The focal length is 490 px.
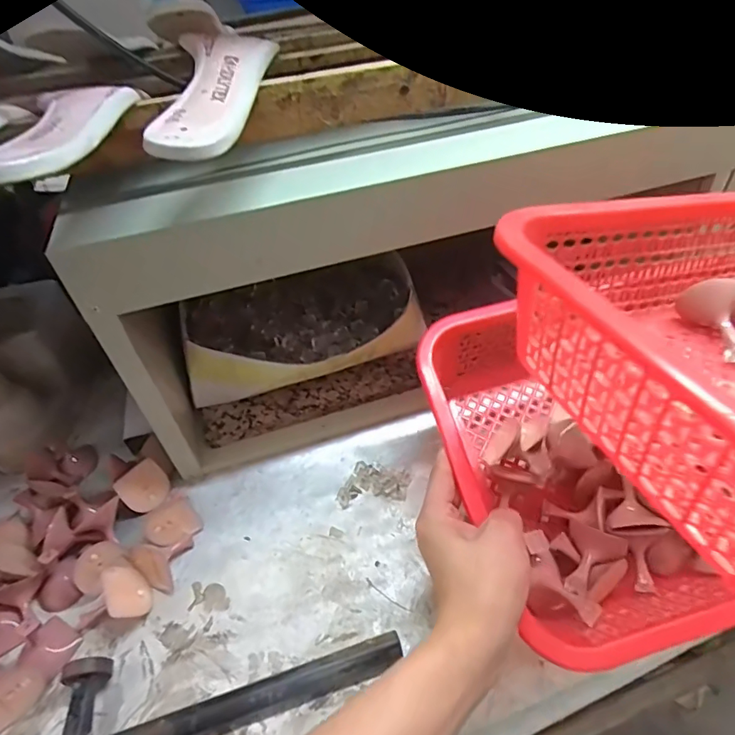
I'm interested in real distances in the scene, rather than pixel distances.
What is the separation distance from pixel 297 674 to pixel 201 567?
0.456 ft

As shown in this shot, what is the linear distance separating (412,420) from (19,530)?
39.8 cm

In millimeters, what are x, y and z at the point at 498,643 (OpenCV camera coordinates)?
(80, 169, 300)

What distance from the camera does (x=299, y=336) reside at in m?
0.549

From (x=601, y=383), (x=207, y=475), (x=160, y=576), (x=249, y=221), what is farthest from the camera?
(x=207, y=475)

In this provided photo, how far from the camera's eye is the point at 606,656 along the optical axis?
0.326m

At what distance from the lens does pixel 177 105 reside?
1.070ft

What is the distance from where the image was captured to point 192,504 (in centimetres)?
48.8

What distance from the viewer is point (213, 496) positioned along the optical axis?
0.497 metres

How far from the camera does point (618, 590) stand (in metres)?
0.409

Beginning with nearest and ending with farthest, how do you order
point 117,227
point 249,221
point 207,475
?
point 117,227 → point 249,221 → point 207,475

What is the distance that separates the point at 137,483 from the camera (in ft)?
1.583

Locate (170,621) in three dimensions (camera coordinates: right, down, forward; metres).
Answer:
(-0.169, 0.218, 0.420)

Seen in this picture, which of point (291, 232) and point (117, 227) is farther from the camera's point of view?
point (291, 232)

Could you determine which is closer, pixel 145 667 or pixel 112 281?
pixel 112 281

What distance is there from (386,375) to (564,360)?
319 millimetres

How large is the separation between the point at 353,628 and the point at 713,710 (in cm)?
87.8

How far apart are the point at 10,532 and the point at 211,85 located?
426 mm

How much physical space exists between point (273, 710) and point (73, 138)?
41.2 cm

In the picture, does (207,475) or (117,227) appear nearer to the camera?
(117,227)

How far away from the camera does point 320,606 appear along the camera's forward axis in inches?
16.57

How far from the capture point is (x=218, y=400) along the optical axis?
0.556 meters

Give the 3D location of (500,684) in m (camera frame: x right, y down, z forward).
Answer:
(0.103, 0.246, 0.380)
